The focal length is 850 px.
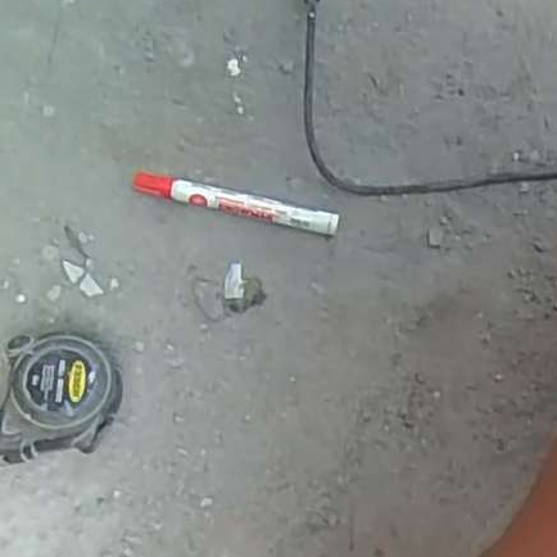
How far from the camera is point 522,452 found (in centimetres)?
56.7

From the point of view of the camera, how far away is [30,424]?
0.507m

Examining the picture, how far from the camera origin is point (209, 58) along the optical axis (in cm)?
66.1

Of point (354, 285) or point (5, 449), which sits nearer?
point (5, 449)

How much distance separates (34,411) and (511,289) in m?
0.340

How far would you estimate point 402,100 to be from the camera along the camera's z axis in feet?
2.186

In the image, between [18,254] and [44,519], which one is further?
[18,254]

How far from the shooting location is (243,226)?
0.616 metres

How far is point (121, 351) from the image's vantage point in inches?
22.70

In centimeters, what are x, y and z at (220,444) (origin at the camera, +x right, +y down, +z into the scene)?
(-3.8, 10.8, 55.0)

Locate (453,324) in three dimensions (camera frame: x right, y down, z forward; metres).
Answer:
(0.124, 0.032, 0.605)

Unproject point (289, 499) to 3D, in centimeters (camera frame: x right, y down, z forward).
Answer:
(0.7, 14.2, 54.1)

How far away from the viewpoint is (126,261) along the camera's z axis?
60.1cm

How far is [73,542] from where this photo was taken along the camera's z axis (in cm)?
51.9

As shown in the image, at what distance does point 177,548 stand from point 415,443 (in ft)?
0.554

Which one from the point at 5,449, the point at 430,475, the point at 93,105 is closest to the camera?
the point at 5,449

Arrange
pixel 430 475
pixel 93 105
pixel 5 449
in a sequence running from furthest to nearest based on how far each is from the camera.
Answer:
1. pixel 93 105
2. pixel 430 475
3. pixel 5 449

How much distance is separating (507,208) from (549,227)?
3.4cm

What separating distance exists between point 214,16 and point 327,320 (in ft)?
0.858

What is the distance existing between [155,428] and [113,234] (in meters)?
0.145

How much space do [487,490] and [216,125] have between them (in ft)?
1.071

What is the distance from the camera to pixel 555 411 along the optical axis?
58.2cm

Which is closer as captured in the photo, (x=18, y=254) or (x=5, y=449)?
(x=5, y=449)
